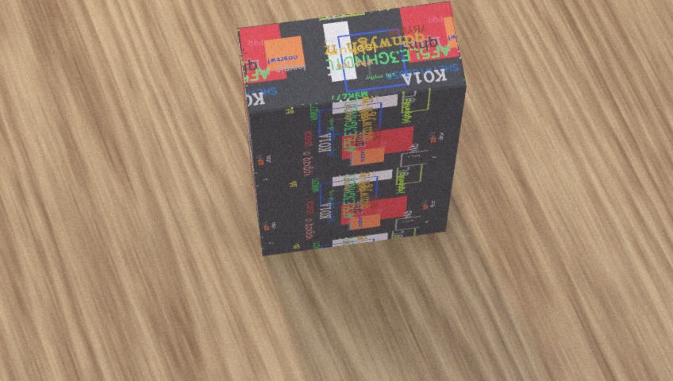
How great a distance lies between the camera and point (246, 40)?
81.0cm

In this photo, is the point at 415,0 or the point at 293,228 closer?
the point at 293,228

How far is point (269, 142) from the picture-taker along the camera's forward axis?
32.51 inches

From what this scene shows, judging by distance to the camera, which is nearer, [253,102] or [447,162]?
[253,102]

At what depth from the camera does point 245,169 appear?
96.8 cm

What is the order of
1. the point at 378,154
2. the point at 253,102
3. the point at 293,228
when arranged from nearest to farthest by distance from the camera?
the point at 253,102
the point at 378,154
the point at 293,228

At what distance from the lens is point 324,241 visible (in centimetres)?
94.2

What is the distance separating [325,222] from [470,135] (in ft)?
0.338

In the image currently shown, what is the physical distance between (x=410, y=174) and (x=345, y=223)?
0.191 feet

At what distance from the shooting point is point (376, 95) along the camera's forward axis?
31.49 inches

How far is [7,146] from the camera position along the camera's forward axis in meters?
0.973

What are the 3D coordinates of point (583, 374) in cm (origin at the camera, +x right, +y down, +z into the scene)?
(12.1, 9.0, 92.5)

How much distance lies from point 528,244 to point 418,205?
7.0 cm

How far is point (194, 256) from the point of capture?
0.949 m

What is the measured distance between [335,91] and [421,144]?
0.219ft

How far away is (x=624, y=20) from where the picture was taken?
1.002m

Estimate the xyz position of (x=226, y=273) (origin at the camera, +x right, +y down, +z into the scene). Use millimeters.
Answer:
(-55, 41, 945)
